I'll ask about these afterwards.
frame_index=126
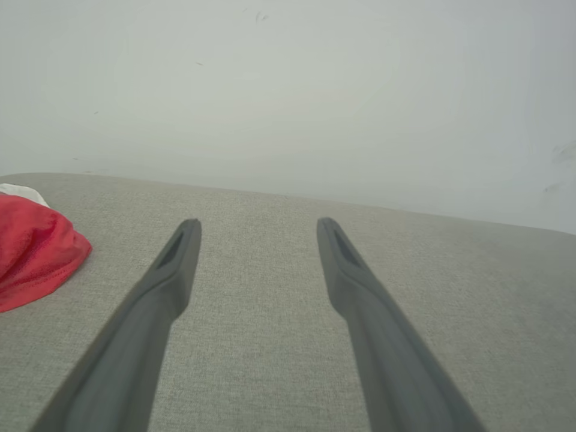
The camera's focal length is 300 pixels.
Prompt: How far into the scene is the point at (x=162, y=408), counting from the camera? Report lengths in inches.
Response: 7.4 inches

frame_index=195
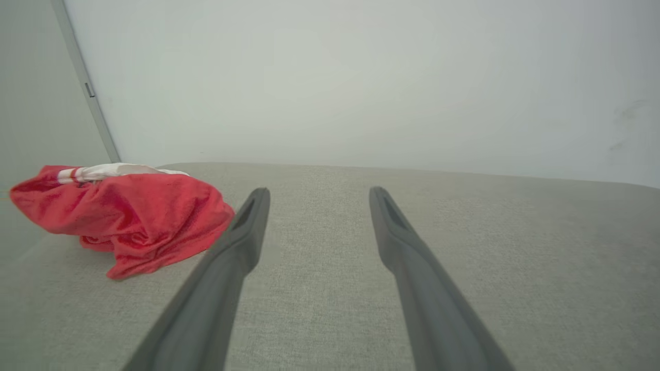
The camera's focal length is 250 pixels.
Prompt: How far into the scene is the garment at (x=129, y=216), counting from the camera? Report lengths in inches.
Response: 9.4 inches

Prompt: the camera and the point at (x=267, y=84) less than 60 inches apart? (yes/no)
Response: Yes

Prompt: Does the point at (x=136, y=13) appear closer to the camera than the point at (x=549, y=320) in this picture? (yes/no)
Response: No

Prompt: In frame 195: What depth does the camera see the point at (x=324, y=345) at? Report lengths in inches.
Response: 7.8 inches

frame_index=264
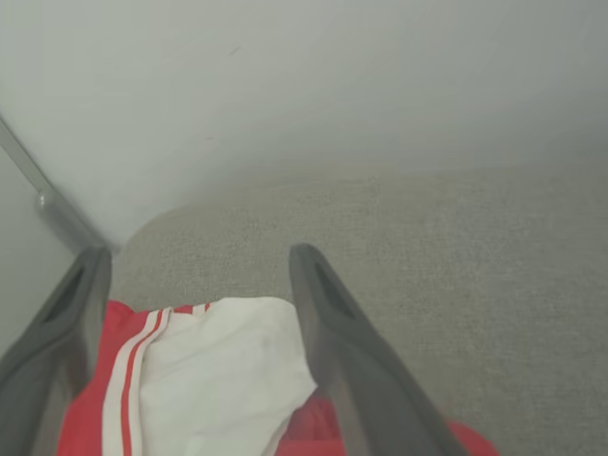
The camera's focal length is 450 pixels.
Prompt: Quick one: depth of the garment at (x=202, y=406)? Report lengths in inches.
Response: 7.2 inches

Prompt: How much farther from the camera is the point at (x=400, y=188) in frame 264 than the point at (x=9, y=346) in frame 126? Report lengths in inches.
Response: 7.0 inches

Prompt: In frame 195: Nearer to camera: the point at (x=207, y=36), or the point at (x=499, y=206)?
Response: The point at (x=499, y=206)

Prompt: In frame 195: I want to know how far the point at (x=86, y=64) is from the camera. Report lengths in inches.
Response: 24.0 inches

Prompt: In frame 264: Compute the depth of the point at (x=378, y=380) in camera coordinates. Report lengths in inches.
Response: 2.8 inches

